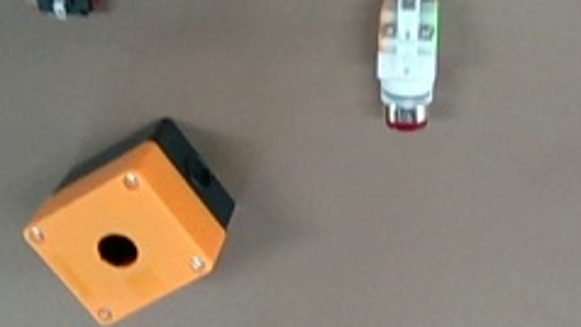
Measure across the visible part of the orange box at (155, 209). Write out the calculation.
Physical size ≈ 9.6 cm
Endpoints: (63, 279), (209, 169)
Size in the image = √((209 − 63)² + (279 − 169)²) = 183 px
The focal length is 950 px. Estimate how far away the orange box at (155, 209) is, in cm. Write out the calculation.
Depth = focal length × physical size ÷ size in the image = 950 × 9.6 ÷ 183 = 49.8 cm
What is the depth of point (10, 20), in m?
0.52
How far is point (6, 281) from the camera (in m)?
0.59
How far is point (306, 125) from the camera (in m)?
0.54
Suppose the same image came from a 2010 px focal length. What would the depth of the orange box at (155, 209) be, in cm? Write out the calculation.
Depth = focal length × physical size ÷ size in the image = 2010 × 9.6 ÷ 183 = 105.4 cm
